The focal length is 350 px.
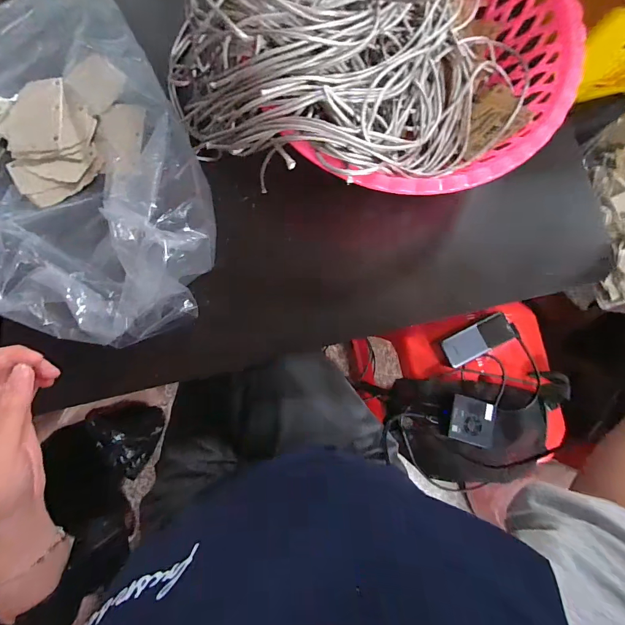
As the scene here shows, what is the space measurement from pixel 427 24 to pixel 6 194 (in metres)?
0.46

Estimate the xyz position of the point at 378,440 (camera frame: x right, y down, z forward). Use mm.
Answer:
(98, 187, 542)

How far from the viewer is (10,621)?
0.909 ft

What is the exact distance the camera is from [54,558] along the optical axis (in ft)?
0.99

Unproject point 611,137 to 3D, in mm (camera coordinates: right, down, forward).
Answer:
(498, -295, 583)

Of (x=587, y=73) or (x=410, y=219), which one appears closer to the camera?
(x=410, y=219)

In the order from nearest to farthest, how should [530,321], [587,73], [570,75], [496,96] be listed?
[570,75] < [496,96] < [587,73] < [530,321]

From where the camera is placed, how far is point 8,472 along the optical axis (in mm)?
256

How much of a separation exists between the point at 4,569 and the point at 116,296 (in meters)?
0.23

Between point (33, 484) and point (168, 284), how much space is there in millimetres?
193

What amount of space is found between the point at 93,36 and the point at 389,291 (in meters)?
0.46

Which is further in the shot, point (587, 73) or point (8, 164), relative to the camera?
point (587, 73)

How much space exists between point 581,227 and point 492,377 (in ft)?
1.10

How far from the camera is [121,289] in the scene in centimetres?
36.3

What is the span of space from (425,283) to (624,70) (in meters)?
0.40

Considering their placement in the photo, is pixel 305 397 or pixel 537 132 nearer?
pixel 537 132

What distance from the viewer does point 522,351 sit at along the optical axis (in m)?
0.69

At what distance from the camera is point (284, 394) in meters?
0.48

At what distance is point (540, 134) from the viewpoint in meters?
0.30

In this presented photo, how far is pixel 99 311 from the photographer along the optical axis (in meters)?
0.35

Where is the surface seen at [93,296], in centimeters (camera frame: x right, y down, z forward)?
(-22.0, -1.7, 34.4)

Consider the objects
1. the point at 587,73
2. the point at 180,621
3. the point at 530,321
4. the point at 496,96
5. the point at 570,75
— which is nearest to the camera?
the point at 180,621

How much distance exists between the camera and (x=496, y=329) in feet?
2.10
